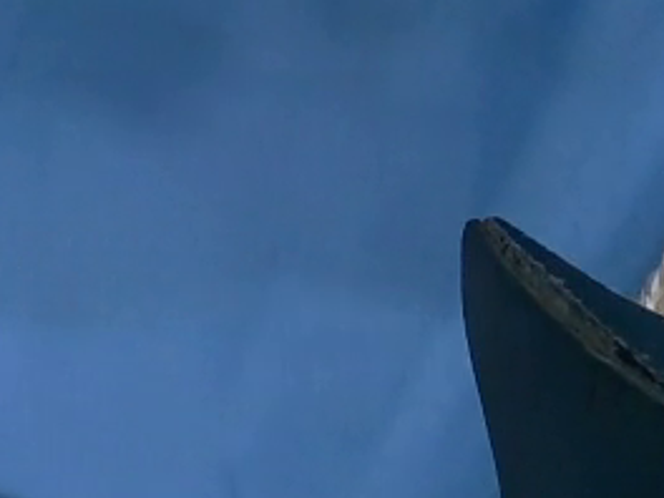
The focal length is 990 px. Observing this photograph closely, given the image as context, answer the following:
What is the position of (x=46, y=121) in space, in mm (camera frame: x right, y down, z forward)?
(-56, -25, 189)

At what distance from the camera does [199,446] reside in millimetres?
239

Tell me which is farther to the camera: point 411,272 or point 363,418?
point 363,418

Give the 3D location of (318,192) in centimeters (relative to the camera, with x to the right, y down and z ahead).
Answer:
(-0.3, -1.2, 20.5)

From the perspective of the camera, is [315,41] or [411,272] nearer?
[315,41]

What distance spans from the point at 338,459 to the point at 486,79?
10.2 cm

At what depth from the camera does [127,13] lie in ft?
0.587

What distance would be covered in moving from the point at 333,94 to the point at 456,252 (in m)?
0.047

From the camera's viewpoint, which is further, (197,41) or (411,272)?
(411,272)

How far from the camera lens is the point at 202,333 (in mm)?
222

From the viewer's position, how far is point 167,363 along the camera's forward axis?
0.738 ft

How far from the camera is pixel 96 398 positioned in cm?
22.8

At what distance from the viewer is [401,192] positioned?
0.207m

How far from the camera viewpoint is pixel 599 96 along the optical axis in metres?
0.201

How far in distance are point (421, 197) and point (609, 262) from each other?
4.7cm

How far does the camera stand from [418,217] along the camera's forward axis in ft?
0.694

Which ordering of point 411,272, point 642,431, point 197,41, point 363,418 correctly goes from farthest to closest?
point 363,418 → point 411,272 → point 197,41 → point 642,431

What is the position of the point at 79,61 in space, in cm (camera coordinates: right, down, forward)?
(-4.8, -3.6, 18.3)

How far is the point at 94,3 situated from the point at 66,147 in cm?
3.1

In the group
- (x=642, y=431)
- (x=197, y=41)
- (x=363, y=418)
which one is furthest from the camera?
(x=363, y=418)

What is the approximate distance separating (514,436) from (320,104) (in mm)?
88

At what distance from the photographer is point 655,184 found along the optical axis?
21.4cm

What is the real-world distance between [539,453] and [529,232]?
0.107 m
